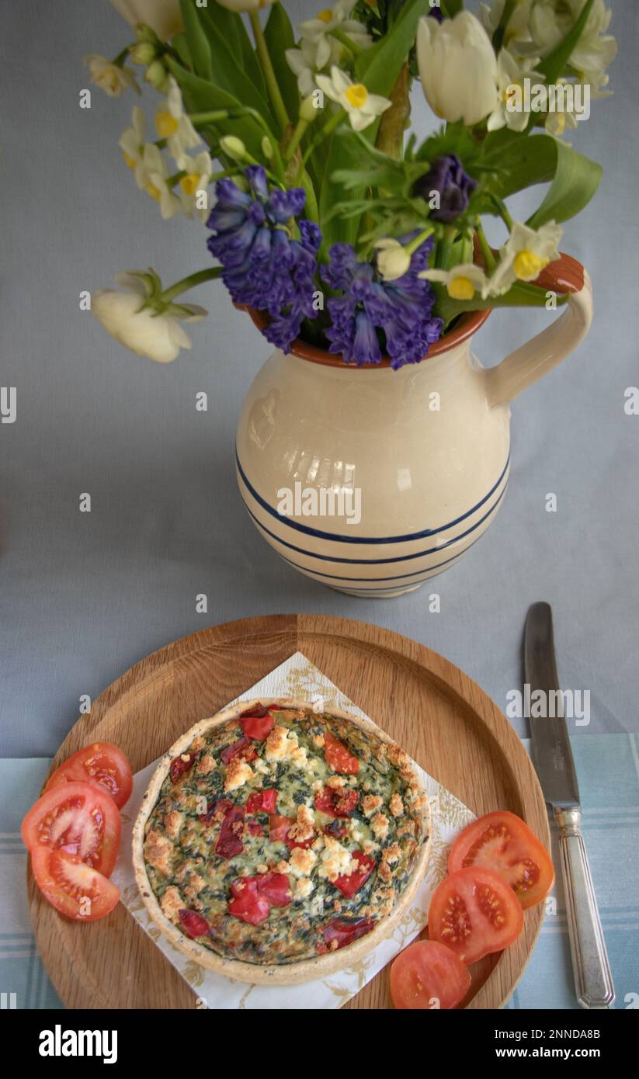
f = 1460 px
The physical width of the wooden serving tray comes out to 30.2 cm.
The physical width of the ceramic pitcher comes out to 18.4 cm.
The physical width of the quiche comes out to 16.8 cm.
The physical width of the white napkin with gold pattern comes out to 17.5 cm.
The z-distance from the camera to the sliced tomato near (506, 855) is 83.3 cm.
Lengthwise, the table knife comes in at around 23.8 cm.
